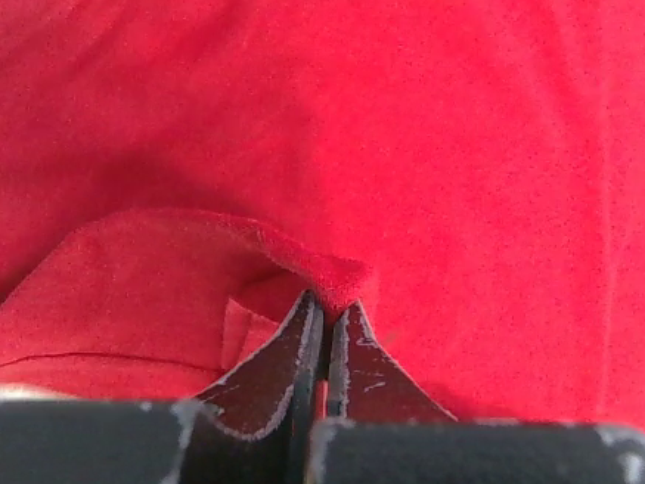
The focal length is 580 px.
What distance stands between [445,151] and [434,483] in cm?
28.9

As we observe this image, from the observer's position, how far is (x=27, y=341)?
240 millimetres

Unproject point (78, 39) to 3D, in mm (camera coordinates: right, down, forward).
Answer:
(-88, -74, 213)

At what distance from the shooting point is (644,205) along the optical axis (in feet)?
1.334

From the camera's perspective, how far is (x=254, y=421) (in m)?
0.072

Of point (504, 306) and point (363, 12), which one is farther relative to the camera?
point (504, 306)

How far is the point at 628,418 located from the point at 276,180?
1.398ft

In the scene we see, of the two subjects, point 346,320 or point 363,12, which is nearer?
point 346,320

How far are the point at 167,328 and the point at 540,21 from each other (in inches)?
9.74

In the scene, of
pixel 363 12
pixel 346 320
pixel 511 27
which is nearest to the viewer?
pixel 346 320

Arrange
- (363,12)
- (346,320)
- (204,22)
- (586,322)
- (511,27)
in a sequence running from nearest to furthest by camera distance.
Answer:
(346,320), (204,22), (363,12), (511,27), (586,322)

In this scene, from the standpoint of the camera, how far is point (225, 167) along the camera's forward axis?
256 millimetres

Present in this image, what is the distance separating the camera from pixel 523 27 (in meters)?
0.300

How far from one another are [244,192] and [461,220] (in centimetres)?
13.4

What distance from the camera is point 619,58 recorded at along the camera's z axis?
341 millimetres

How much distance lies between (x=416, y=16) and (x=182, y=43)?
0.364 ft

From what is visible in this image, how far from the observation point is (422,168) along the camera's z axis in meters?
0.304

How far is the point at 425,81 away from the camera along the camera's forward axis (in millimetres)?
285

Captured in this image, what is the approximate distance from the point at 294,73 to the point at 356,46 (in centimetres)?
3.3

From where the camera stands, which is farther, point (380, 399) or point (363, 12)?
point (363, 12)

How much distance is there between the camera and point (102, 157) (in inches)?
9.14

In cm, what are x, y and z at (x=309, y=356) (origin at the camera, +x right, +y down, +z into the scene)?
(-0.2, 2.0, 10.2)

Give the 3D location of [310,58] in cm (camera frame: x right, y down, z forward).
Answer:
(-0.5, -8.1, 25.5)
